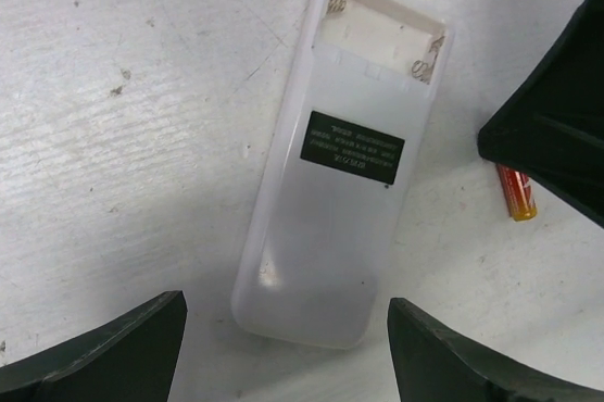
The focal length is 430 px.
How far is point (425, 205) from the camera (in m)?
0.182
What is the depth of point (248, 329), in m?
0.163
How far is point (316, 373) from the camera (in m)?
0.181
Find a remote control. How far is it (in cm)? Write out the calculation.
Position in the image: (323, 197)
Edges: (270, 148), (407, 186)
Size in the image = sqrt((407 - 270)**2 + (186 - 148)**2) = 142 px
Physical size ~ 5.2 cm
Depth = focal length * physical size / size in the image = 430 * 5.2 / 142 = 15.7 cm
